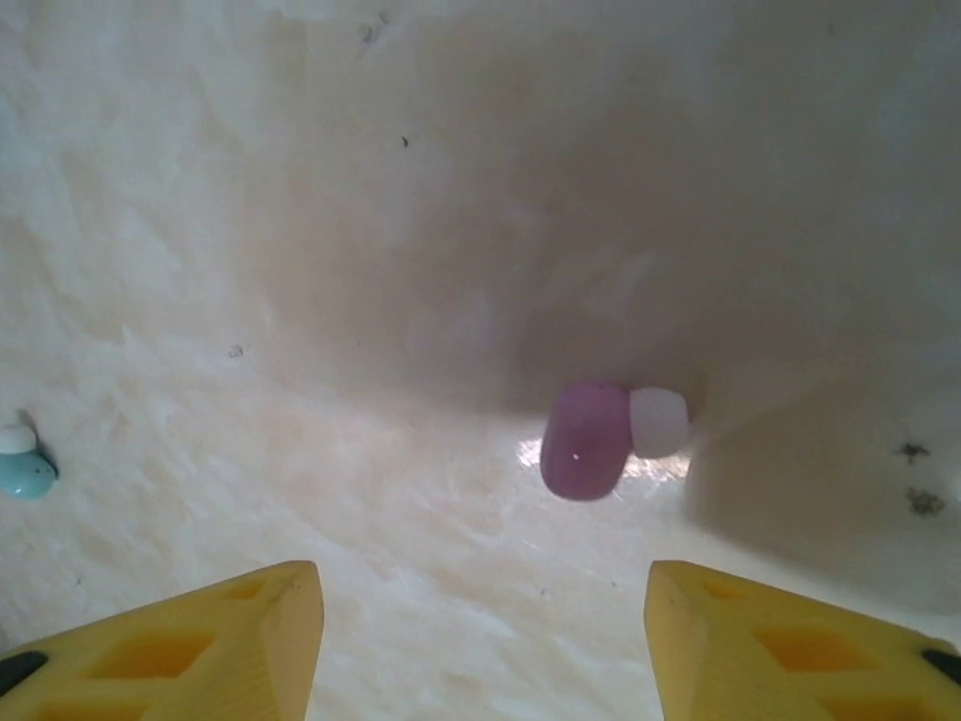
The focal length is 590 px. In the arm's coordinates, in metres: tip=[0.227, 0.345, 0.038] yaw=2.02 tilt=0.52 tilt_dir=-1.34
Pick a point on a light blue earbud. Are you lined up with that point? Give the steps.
Light blue earbud: at (23, 470)
Going straight down, the gripper lands at: (554, 502)
Error right in the picture ≈ -0.192 m
Error up in the picture ≈ -0.039 m (measured in the arm's xy plane; from this camera angle, the point appears above the landing spot)
Picture right, in the arm's axes = (cos(yaw), sin(yaw)) = (cos(2.02), sin(2.02)) = (-0.434, 0.901)
Picture up, in the arm's axes = (-sin(yaw), cos(yaw)) = (-0.901, -0.434)
Move = error right × picture right + error up × picture up = -0.192 × (-0.434, 0.901) + (-0.039) × (-0.901, -0.434) = (0.118, -0.156) m
Target = tip + move = (0.227, 0.345) + (0.118, -0.156) = (0.345, 0.189) m
Length of the move = √(0.118² + (-0.156)²) = 0.196 m
Lined up (within 0.02 m)? 0.196 ≥ 0.02, so no
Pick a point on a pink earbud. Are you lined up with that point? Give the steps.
Pink earbud: at (584, 439)
Going straight down, the gripper lands at: (554, 502)
Error right in the picture ≈ 0.009 m
Error up in the picture ≈ 0.020 m
Picture right, in the arm's axes = (cos(yaw), sin(yaw)) = (cos(2.02), sin(2.02)) = (-0.434, 0.901)
Picture up, in the arm's axes = (-sin(yaw), cos(yaw)) = (-0.901, -0.434)
Move = error right × picture right + error up × picture up = 0.009 × (-0.434, 0.901) + 0.020 × (-0.901, -0.434) = (-0.022, -0.001) m
Target = tip + move = (0.227, 0.345) + (-0.022, -0.001) = (0.205, 0.344) m
Length of the move = √((-0.022)² + (-0.001)²) = 0.022 m
Lined up (within 0.02 m)? 0.022 ≥ 0.02, so no
